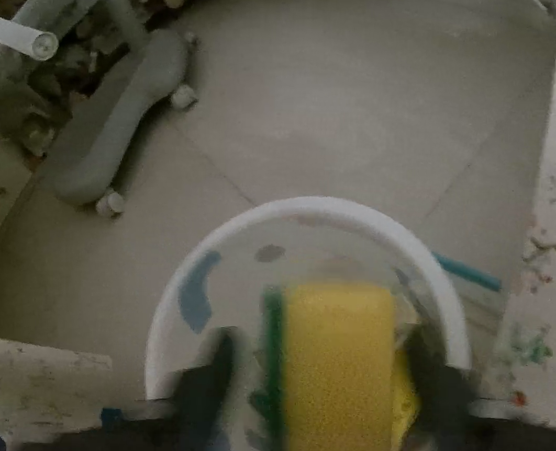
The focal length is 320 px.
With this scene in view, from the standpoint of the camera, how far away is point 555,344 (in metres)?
0.10

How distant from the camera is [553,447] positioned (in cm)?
4.3

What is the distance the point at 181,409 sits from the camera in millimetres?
70

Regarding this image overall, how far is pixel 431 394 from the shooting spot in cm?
7.1

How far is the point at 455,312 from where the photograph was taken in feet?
0.46

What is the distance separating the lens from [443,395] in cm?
6.9

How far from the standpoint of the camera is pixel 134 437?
0.06m

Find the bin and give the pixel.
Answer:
(313, 209)

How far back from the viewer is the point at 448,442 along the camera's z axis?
0.06 m
